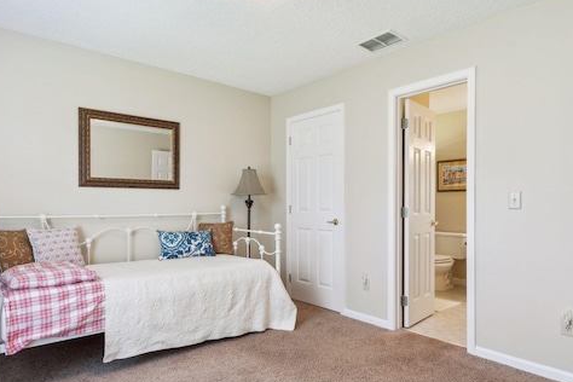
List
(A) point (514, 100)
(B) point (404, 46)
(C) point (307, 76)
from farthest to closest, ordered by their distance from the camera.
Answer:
(C) point (307, 76) > (B) point (404, 46) > (A) point (514, 100)

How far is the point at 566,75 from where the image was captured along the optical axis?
218 centimetres

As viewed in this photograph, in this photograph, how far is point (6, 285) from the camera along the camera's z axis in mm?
2155

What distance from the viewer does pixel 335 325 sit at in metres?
3.14

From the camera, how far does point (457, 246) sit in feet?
15.0

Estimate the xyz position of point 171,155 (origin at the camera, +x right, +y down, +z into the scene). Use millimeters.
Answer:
(-1072, -325, 3580)

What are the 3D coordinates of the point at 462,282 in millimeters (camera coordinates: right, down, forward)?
(2201, 1146, 4664)

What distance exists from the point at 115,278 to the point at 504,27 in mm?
2945

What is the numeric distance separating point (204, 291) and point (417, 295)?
1.80m

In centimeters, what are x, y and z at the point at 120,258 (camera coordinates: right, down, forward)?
(-142, 58, 325)

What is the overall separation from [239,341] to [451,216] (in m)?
3.33

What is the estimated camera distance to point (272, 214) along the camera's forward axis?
14.2ft

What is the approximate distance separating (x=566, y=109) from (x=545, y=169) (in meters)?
0.35

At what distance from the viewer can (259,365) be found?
7.73 ft

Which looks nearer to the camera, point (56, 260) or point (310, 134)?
point (56, 260)

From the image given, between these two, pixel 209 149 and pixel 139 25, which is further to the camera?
pixel 209 149

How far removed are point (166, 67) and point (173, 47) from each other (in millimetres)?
489

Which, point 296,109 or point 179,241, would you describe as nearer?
point 179,241

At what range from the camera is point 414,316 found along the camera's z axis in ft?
10.3

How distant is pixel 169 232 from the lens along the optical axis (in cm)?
332

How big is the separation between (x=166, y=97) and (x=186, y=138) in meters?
0.41

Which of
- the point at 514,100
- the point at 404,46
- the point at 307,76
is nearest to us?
the point at 514,100

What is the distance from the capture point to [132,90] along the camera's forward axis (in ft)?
11.0
